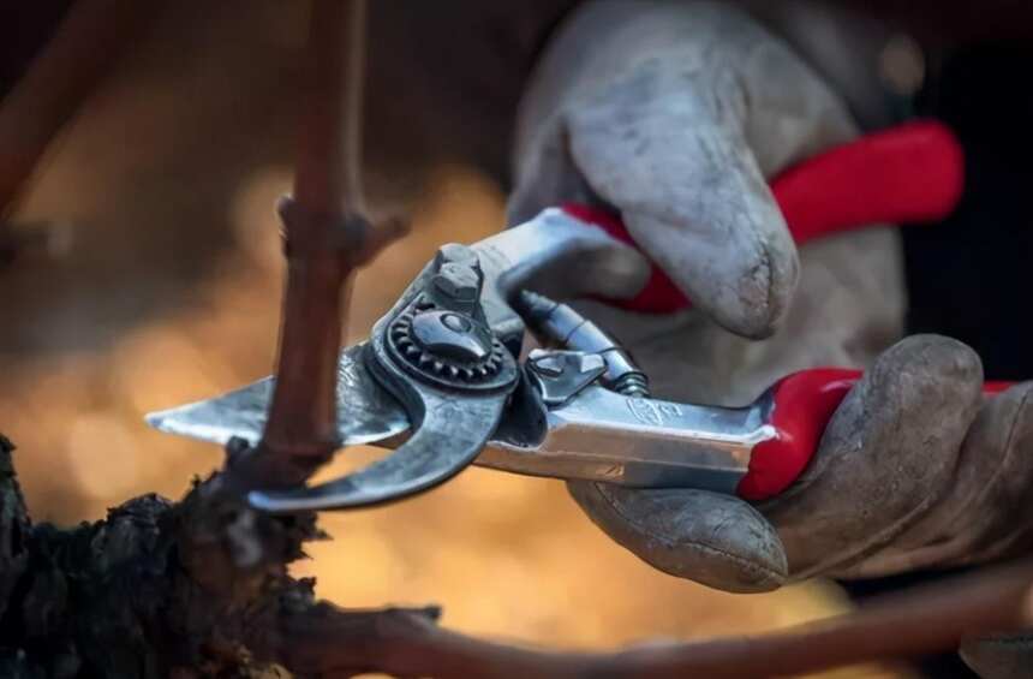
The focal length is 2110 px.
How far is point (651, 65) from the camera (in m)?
0.636
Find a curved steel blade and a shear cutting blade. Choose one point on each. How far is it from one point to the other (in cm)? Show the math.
Curved steel blade: pixel (421, 453), depth ≈ 45.2 cm
Shear cutting blade: pixel (255, 399), depth ≈ 45.0 cm
Difference across the image ≈ 3.7 cm
Depth difference = 45.2 − 45.0 = 0.2 cm
Distance = √(difference across the image² + depth difference²) = √(3.7² + 0.2²) = 3.7 cm
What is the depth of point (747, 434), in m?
0.520
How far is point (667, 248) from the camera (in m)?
0.577
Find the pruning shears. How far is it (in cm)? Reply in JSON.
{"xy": [580, 374], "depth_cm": 51.1}
